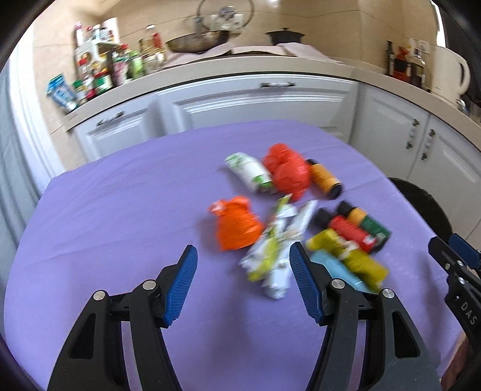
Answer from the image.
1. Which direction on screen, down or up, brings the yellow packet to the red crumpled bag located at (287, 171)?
Up
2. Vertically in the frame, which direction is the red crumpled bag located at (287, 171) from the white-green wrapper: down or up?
Up
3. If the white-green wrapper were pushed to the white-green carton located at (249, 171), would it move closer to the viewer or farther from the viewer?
Farther
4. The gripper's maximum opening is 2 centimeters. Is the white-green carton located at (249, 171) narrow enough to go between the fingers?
No
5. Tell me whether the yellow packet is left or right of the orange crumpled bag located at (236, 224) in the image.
Right
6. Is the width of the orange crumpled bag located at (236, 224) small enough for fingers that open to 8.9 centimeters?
Yes
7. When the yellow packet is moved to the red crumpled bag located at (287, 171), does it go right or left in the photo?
Left
